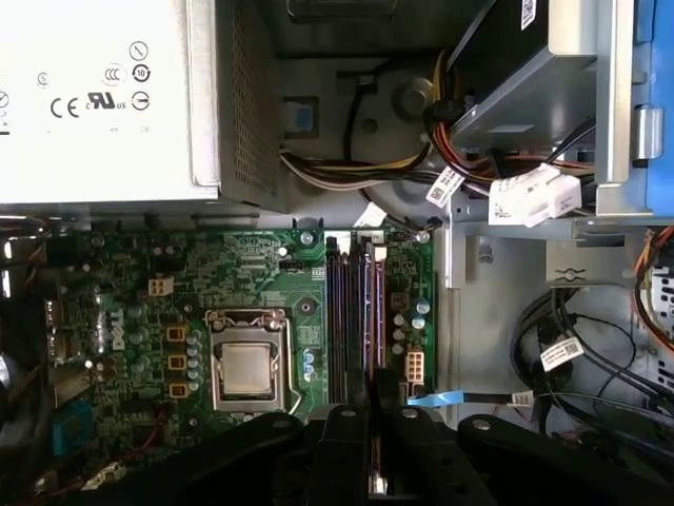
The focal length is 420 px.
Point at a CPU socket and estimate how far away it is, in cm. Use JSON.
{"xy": [251, 363], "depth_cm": 26.1}
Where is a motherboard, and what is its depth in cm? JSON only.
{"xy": [185, 334], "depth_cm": 26.2}
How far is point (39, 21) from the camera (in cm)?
11.4
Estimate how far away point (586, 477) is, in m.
0.081
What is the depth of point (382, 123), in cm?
26.5
